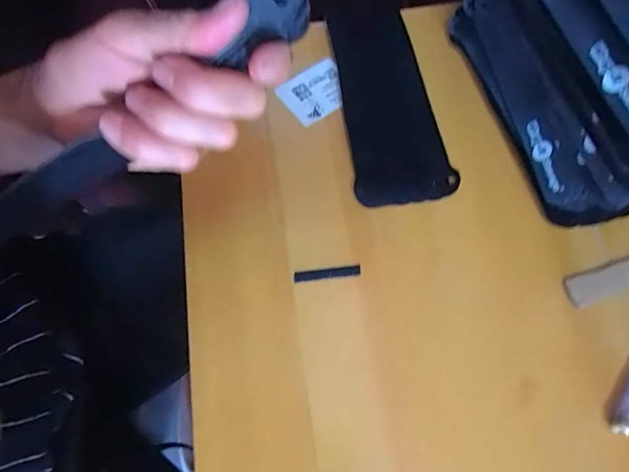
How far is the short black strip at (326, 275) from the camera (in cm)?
31.7
